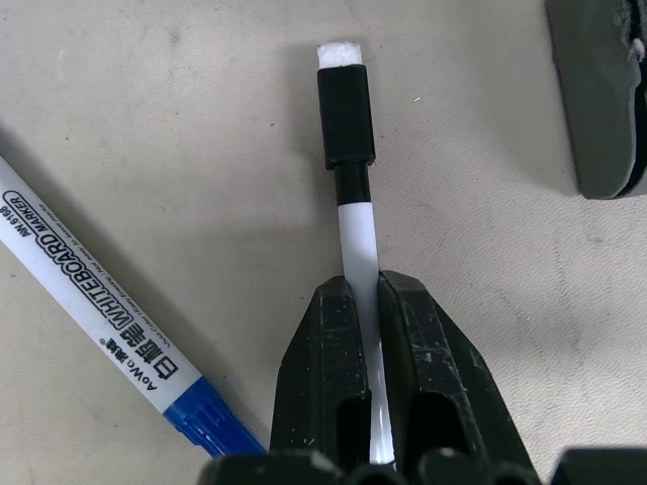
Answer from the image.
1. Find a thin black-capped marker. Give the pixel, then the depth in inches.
(346, 121), 4.0 inches
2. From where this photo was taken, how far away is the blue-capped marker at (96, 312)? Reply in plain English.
Maybe 4.0 inches.
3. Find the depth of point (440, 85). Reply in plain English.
It's roughly 4.4 inches from the lens.
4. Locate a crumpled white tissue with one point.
I'd need a view that shows the crumpled white tissue, and this one doesn't.
